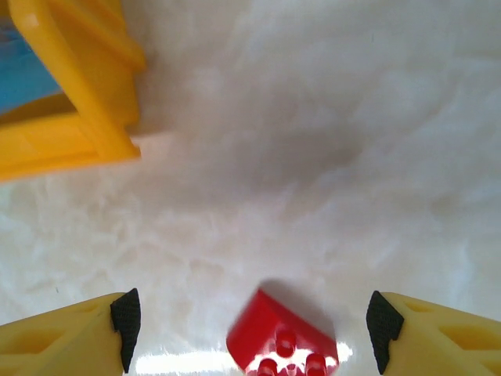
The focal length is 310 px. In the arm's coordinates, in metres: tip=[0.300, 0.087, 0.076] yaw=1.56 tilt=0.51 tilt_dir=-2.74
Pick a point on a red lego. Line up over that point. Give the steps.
Red lego: pixel (270, 342)
Going straight down, the gripper lands at: (279, 261)
Gap right in the image ≈ -0.003 m
Gap up in the image ≈ -0.035 m
Image right, in the arm's axes = (cos(yaw), sin(yaw)) = (cos(1.56), sin(1.56)) = (0.011, 1.000)
Image up, in the arm's axes = (-sin(yaw), cos(yaw)) = (-1.000, 0.011)
Move = gap right × image right + gap up × image up = -0.003 × (0.011, 1.000) + (-0.035) × (-1.000, 0.011) = (0.035, -0.003) m
Target = tip + move = (0.300, 0.087) + (0.035, -0.003) = (0.335, 0.084) m
Length of the move = √(0.035² + (-0.003)²) = 0.035 m
Already lined up (within 0.02 m)? 0.035 ≥ 0.02, so no
